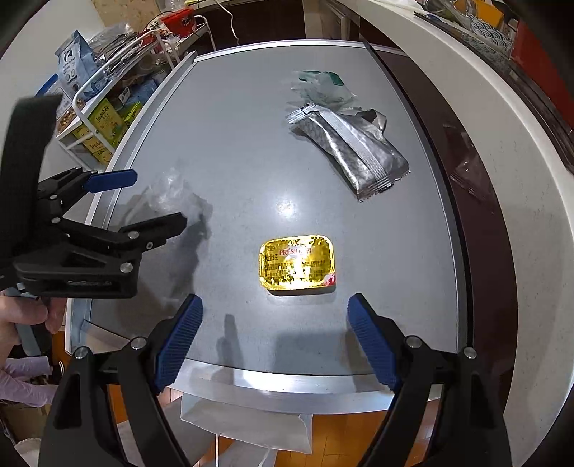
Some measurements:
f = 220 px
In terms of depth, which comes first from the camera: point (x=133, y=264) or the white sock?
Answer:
I don't see the white sock anywhere in the frame.
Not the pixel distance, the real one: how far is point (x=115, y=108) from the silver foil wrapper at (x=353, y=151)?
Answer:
Around 747 millimeters.
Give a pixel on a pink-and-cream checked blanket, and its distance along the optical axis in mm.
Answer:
I can't tell, because I don't see any pink-and-cream checked blanket.
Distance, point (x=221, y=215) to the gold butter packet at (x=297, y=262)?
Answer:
Just about 80 millimeters.
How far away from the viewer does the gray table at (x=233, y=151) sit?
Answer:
The gray table at (x=233, y=151) sits about 205 millimeters away.
